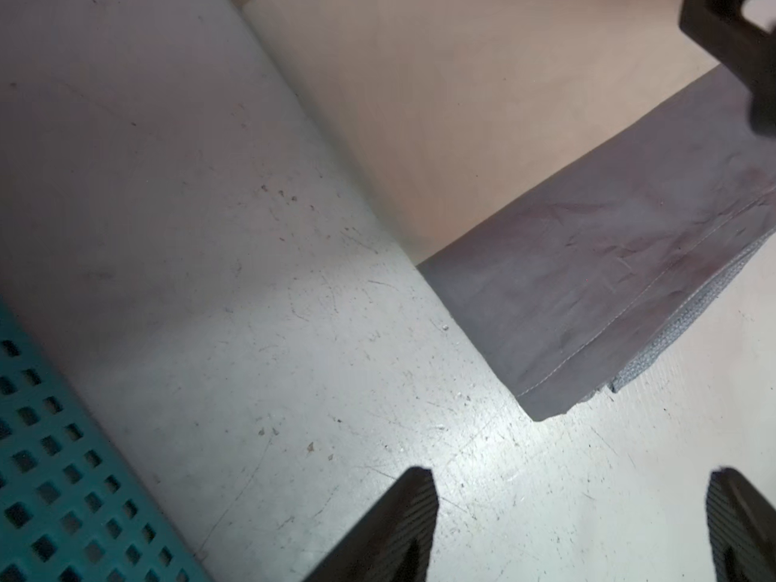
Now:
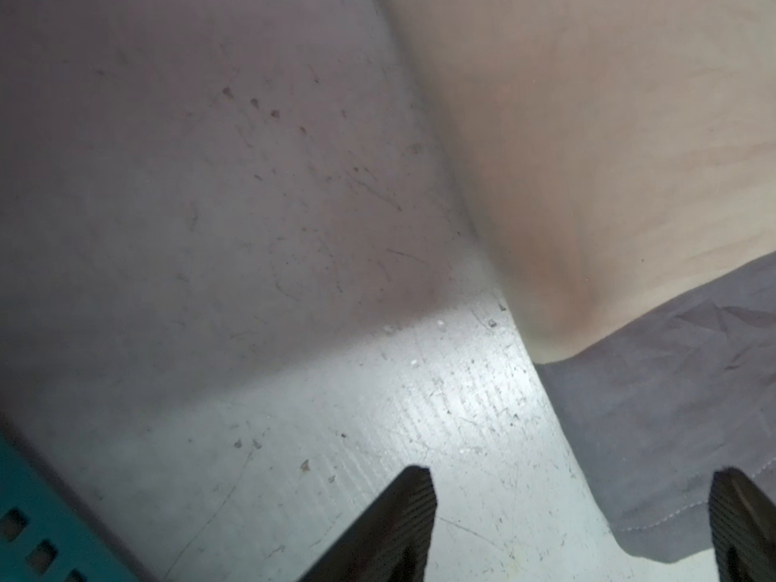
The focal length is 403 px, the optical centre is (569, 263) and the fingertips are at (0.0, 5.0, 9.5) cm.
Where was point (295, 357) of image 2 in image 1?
[304, 362]
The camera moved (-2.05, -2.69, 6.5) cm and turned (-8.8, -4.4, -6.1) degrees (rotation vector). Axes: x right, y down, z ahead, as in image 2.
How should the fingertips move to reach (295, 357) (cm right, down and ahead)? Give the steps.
In image 1: (304, 362)
Lens distortion: small
Without the rotation = (304, 362) rotated by (8.8, 4.4, 6.1) degrees = (346, 270)
Shift in y = 270 − 357 = -87 px
Pixels from centre = 270 − 263 = 7 px
Depth = (focal length × move down − pixels from centre × move ahead) ÷ shift = (403 × (-2.69) − 7 × 6.5) ÷ (-87) = (-1084.07 − 45.5) ÷ (-87) = -1129.57 ÷ (-87) = 13.0 cm
Right of the camera ≈ -8.9 cm
Down from the camera ≈ 2.8 cm
Offset = (right, down, depth) − fingertips = (-8.9, 2.8, 13.0) − (0.0, 5.0, 9.5) = (-8.9, -2.2, 3.5) cm
Between the fingers? no
